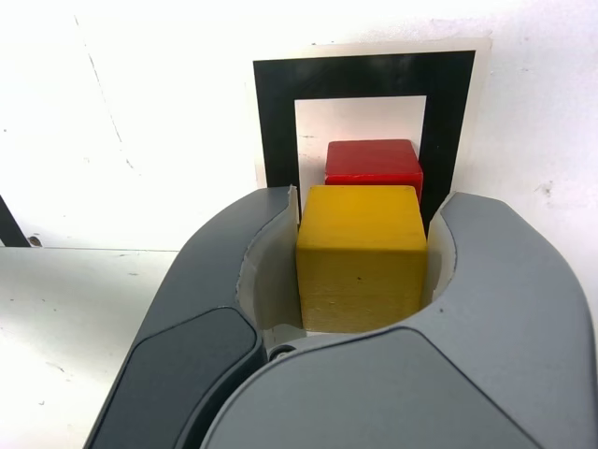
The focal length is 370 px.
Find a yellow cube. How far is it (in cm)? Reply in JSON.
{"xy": [362, 238], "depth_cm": 11.5}
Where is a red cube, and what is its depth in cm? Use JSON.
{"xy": [362, 163], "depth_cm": 16.0}
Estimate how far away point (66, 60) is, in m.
0.17
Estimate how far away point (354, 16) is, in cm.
15.3
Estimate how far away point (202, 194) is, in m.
0.21
